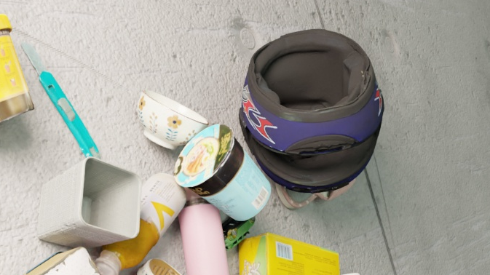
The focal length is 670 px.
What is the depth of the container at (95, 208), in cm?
86.2
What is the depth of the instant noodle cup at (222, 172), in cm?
98.8
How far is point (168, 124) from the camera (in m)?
0.994
